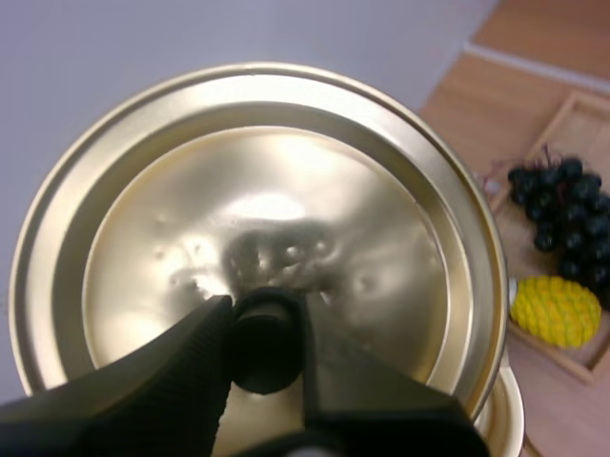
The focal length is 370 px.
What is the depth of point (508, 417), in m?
0.295
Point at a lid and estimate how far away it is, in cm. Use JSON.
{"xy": [238, 178], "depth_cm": 13.0}
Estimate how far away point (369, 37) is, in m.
0.344
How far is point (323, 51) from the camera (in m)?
0.309
